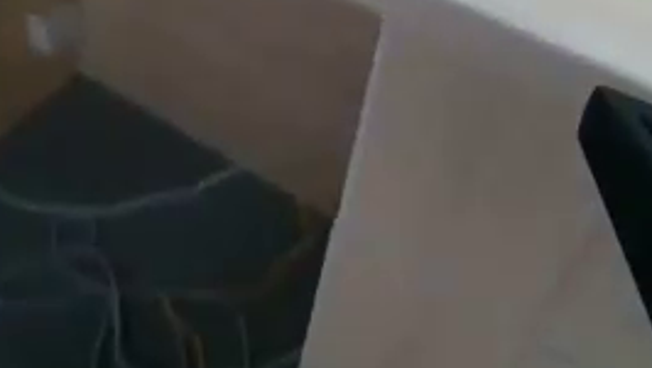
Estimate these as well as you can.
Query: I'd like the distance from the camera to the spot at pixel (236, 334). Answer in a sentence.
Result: That's 45 inches.
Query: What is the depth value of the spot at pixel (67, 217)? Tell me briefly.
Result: About 48 inches from the camera.
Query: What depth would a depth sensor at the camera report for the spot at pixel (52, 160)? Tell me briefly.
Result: Close to 50 inches.
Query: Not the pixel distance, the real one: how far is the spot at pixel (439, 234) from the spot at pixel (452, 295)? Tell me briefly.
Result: About 2 inches.
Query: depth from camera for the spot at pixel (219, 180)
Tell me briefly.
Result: 50 inches or so.
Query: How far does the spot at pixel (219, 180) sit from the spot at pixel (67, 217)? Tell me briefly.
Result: Roughly 10 inches in a straight line.
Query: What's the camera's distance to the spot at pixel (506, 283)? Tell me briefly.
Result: Estimated at 14 inches.
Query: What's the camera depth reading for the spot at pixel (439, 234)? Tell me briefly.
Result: 14 inches, roughly.
